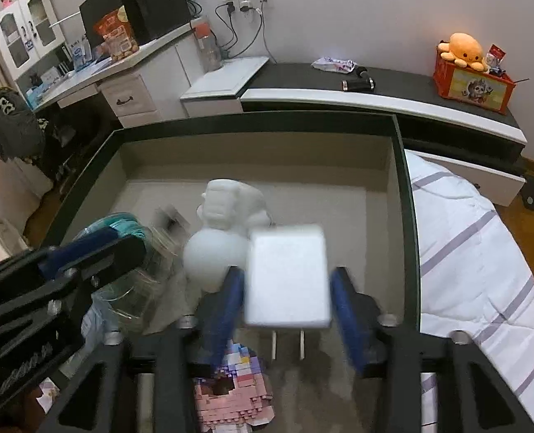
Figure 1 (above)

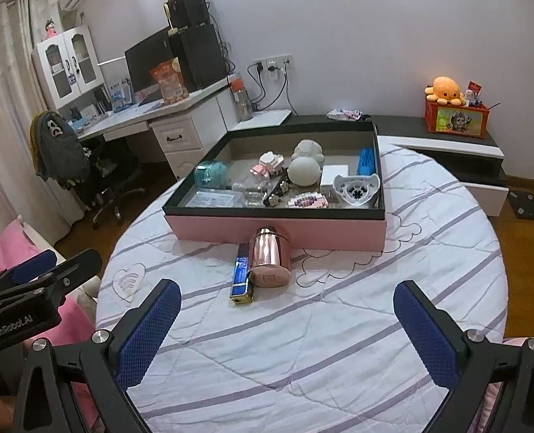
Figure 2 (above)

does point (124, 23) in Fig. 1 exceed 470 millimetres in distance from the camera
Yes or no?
yes

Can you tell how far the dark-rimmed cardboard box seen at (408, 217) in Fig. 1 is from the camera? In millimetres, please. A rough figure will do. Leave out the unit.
118

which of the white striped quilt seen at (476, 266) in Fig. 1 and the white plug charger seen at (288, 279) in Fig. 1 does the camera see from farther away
white striped quilt

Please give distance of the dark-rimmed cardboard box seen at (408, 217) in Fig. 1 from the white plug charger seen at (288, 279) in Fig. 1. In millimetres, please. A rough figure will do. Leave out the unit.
70

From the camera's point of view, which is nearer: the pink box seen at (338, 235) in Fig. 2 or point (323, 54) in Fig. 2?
pink box seen at (338, 235) in Fig. 2

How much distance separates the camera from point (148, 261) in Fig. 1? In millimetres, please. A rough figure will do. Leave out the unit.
164

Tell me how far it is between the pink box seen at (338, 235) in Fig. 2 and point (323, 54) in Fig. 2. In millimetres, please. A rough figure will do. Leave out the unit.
1303

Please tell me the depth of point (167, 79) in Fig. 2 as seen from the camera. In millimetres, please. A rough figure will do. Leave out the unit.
1080

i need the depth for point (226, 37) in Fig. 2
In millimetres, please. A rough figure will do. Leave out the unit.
1274

